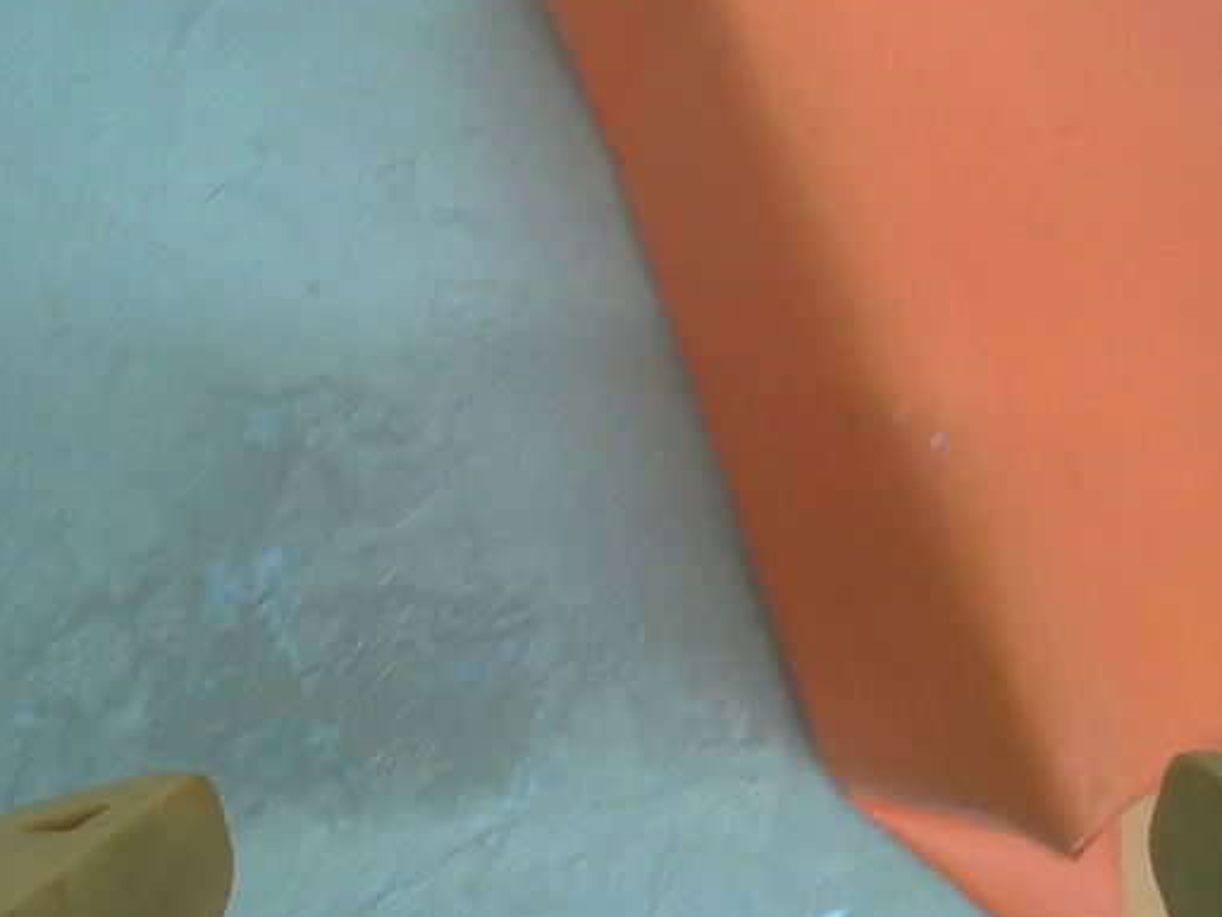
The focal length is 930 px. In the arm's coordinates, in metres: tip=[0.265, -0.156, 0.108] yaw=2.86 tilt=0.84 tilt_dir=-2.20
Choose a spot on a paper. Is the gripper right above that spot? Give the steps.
Paper: at (1041, 328)
Going straight down, the gripper lands at: (502, 789)
Offset right in the image ~ 0.071 m
Offset up in the image ~ 0.074 m
Image right, in the arm's axes = (cos(yaw), sin(yaw)) = (cos(2.86), sin(2.86)) = (-0.961, 0.278)
Image up, in the arm's axes = (-sin(yaw), cos(yaw)) = (-0.278, -0.961)
Move = offset right * image right + offset up * image up = 0.071 * (-0.961, 0.278) + 0.074 * (-0.278, -0.961) = (-0.089, -0.051) m
New position = tip + move = (0.265, -0.156) + (-0.089, -0.051) = (0.176, -0.207) m
Distance to move = sqrt((-0.089)**2 + (-0.051)**2) = 0.103 m
Lined up (within 0.02 m)? 0.103 >= 0.02, so no
